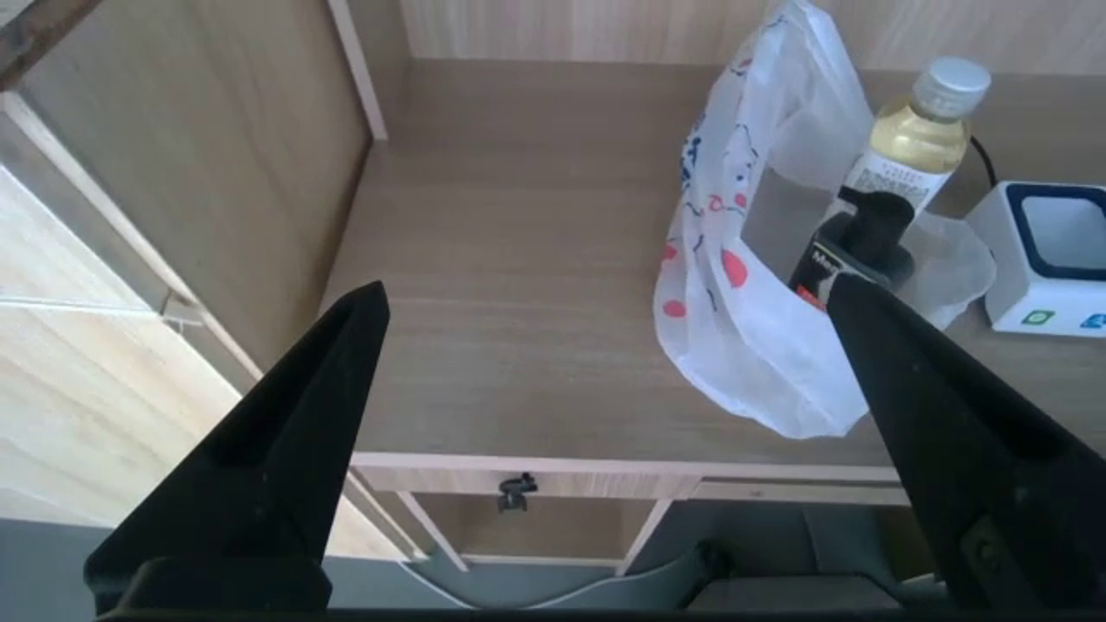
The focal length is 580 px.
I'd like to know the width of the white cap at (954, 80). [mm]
38 millimetres

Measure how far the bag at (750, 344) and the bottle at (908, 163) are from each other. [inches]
6.5 inches

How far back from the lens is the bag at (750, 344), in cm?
39.3 centimetres

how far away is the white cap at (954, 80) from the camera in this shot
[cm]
35.3 centimetres

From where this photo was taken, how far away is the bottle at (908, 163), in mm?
387 millimetres

